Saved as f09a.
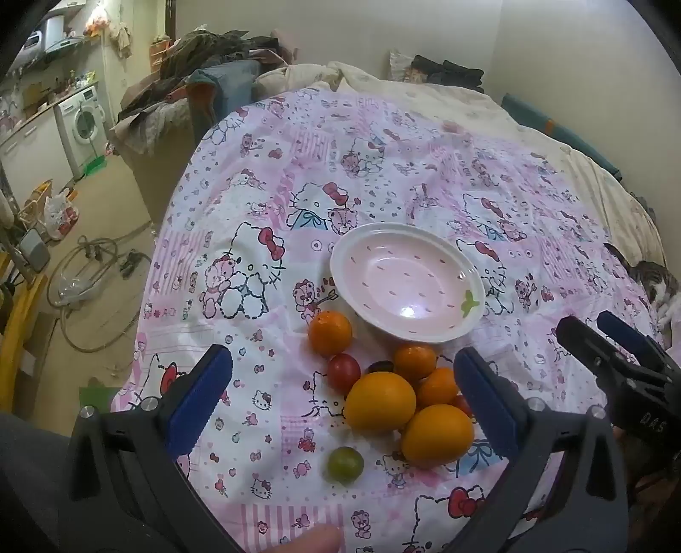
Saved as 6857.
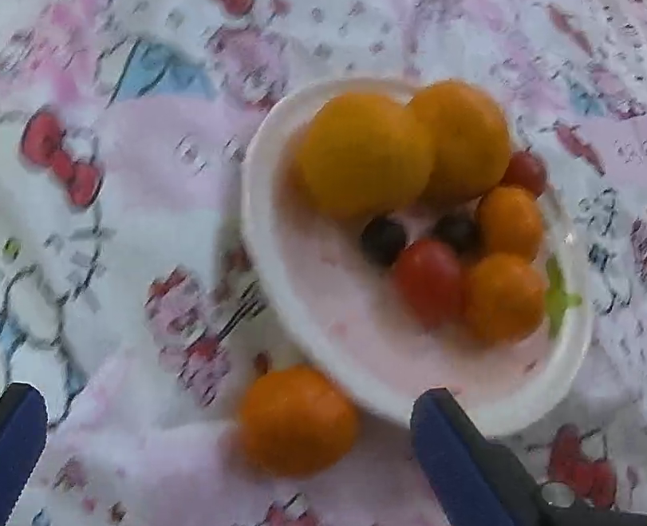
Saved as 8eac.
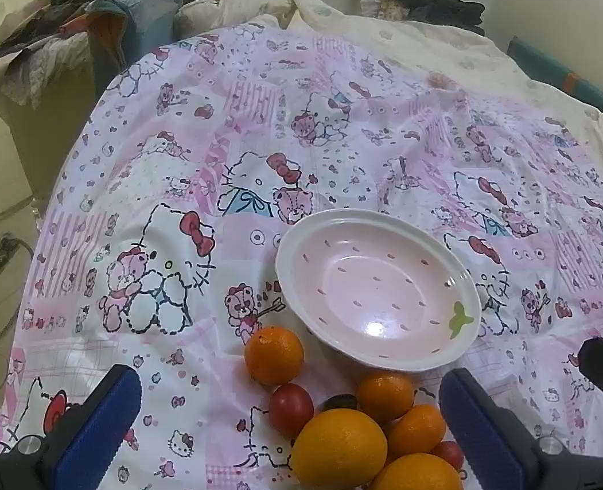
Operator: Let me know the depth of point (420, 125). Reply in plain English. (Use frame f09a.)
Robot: Seen from the camera, point (420, 125) lies at a depth of 0.723 m.
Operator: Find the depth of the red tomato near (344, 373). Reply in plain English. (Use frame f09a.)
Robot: Measured from the camera, the red tomato near (344, 373) is 0.224 m away.
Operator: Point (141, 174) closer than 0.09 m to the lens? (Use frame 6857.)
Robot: No.
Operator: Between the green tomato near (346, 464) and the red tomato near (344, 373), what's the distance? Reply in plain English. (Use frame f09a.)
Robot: The green tomato near (346, 464) and the red tomato near (344, 373) are 0.084 m apart.
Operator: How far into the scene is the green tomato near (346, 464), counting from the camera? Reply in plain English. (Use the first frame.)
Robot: The estimated depth of the green tomato near (346, 464) from the camera is 0.164 m.
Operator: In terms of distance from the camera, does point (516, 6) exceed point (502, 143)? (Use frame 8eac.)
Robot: Yes.
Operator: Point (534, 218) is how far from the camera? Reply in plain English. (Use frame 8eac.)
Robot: From the lens, point (534, 218) is about 0.439 m away.
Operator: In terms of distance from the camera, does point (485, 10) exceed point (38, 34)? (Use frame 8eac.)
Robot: Yes.
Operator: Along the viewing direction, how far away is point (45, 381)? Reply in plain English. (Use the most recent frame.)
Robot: The distance from the camera to point (45, 381) is 0.212 m.
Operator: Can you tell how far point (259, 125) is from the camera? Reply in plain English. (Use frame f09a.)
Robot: The distance from the camera to point (259, 125) is 0.452 m.
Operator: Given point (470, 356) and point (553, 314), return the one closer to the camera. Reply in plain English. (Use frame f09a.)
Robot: Between point (470, 356) and point (553, 314), the one that comes first in depth is point (470, 356).
